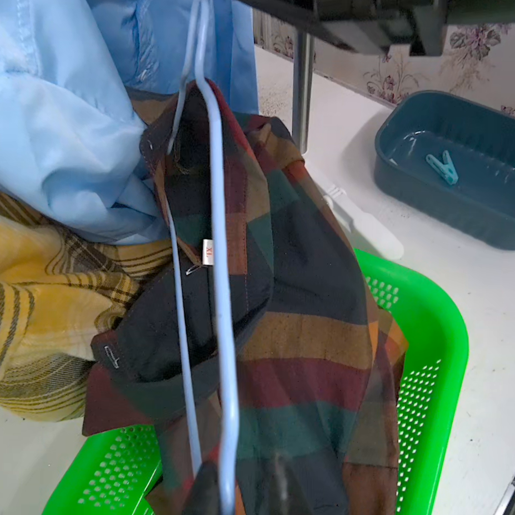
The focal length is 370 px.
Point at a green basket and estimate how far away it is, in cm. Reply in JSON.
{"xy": [453, 341], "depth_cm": 33.5}
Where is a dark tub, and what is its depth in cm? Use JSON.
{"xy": [486, 225], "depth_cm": 46.4}
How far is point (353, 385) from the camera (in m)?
0.30
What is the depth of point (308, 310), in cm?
29.5
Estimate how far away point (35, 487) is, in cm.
39.2
